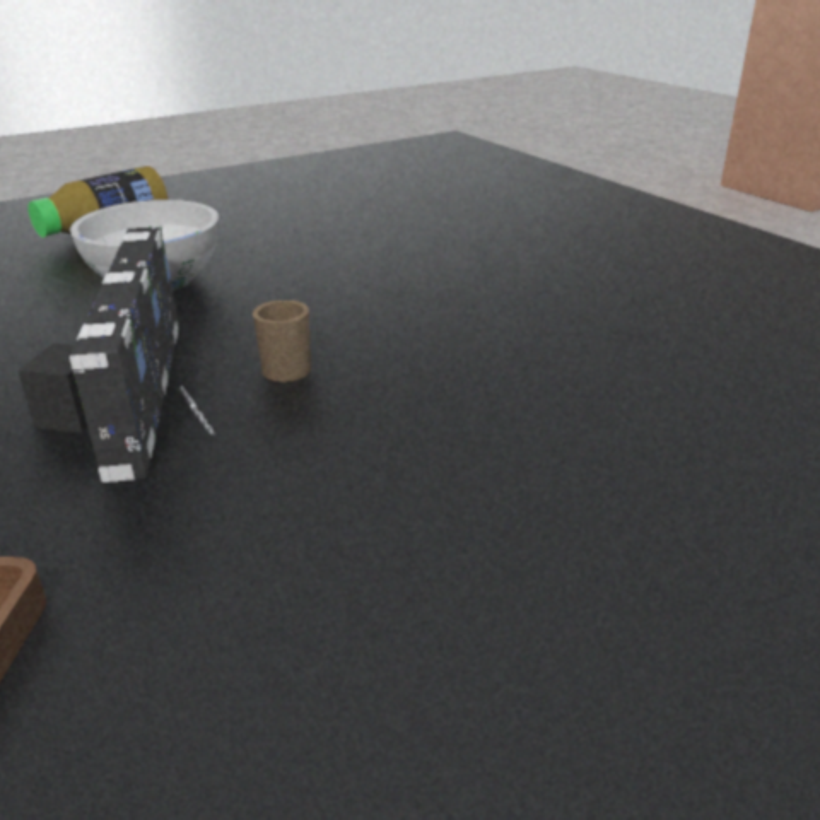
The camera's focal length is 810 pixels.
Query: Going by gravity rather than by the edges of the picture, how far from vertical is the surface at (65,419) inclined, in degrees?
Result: 0
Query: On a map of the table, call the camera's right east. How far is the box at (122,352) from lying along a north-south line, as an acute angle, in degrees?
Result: 8
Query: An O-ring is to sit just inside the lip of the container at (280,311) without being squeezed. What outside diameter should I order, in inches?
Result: 1
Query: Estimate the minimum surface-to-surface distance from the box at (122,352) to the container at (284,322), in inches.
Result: 2
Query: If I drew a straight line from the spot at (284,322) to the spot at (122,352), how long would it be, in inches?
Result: 4
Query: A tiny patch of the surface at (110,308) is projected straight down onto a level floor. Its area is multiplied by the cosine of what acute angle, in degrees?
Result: 0
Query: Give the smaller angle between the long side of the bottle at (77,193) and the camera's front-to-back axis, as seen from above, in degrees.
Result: 45
